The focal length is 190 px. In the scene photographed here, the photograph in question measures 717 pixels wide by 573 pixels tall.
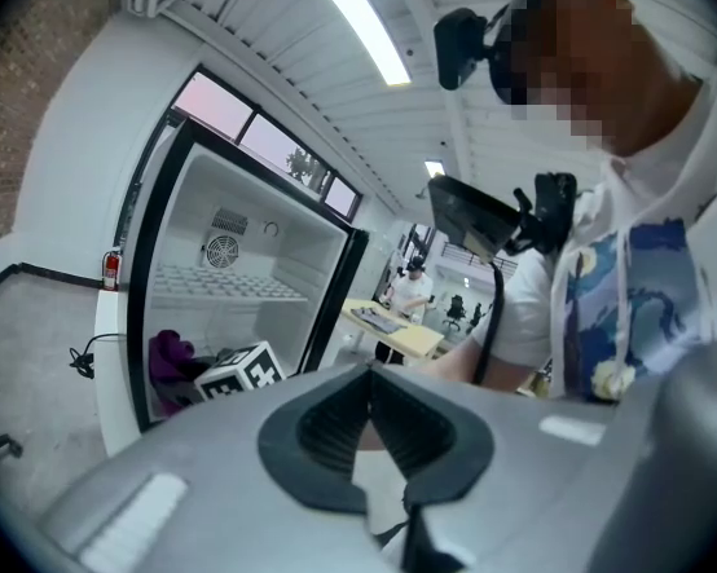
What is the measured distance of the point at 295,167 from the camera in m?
2.285

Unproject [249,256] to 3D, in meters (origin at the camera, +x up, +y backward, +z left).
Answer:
(0.066, -0.415, 0.252)

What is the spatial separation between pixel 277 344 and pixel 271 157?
245.3 centimetres

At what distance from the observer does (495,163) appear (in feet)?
4.905

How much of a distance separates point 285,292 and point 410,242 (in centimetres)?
395.6

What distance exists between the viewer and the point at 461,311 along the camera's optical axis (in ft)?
13.356

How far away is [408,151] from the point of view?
197.8 cm

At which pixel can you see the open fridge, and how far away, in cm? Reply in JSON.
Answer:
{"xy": [247, 246], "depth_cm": 40.5}

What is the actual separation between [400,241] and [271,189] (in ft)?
13.196

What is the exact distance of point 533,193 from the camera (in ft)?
5.151

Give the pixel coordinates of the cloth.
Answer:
(170,358)

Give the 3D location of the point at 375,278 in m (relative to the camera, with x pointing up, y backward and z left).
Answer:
(0.146, -3.677, -0.329)

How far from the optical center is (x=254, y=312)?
19.14 inches

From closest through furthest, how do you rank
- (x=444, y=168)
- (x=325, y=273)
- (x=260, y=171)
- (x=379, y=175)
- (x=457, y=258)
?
1. (x=260, y=171)
2. (x=325, y=273)
3. (x=444, y=168)
4. (x=379, y=175)
5. (x=457, y=258)

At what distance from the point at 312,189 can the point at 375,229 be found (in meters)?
1.464

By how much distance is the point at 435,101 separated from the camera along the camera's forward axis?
1.117 metres

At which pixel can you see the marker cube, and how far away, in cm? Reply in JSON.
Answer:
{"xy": [240, 370], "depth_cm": 17.8}

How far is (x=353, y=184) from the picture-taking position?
3.071 meters

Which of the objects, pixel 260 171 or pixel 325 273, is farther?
pixel 325 273

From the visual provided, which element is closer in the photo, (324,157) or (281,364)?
(281,364)
